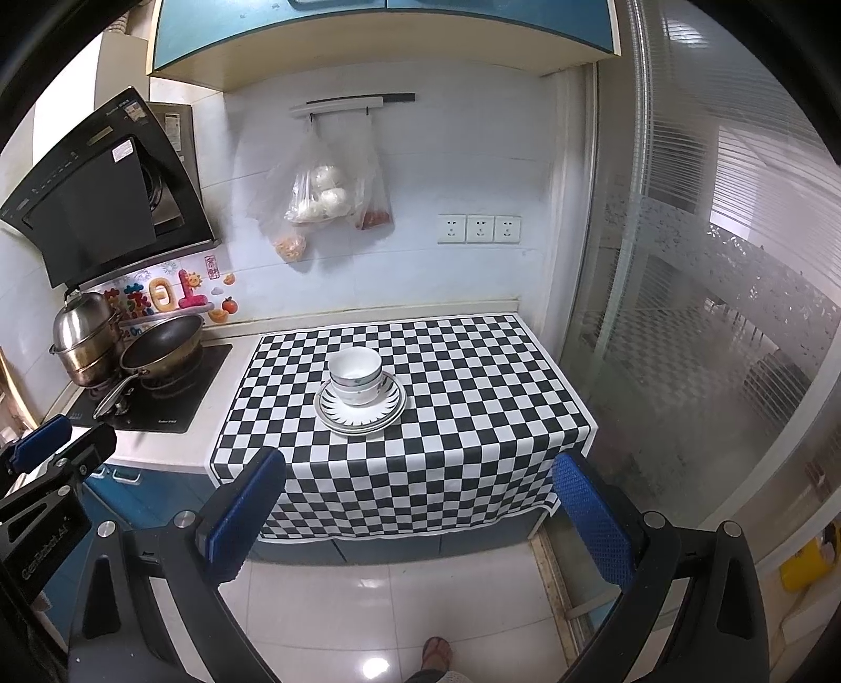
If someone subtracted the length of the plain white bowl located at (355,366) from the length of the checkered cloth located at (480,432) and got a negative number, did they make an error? yes
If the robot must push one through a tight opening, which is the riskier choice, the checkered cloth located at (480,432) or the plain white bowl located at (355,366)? the checkered cloth
